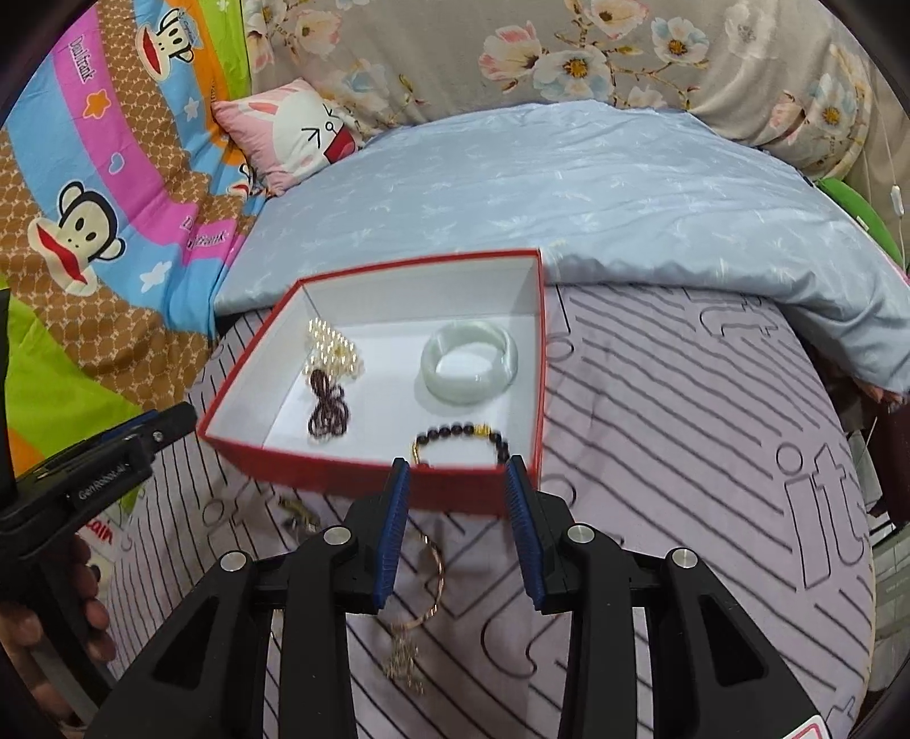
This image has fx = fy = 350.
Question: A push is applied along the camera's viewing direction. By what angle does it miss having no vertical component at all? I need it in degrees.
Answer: 47

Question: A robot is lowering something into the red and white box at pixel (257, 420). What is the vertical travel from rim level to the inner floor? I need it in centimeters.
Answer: 6

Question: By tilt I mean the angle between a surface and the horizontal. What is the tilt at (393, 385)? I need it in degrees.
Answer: 2

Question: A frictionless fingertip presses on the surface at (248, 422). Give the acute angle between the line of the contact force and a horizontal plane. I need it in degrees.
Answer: 1

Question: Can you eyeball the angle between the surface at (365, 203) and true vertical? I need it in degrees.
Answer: 88

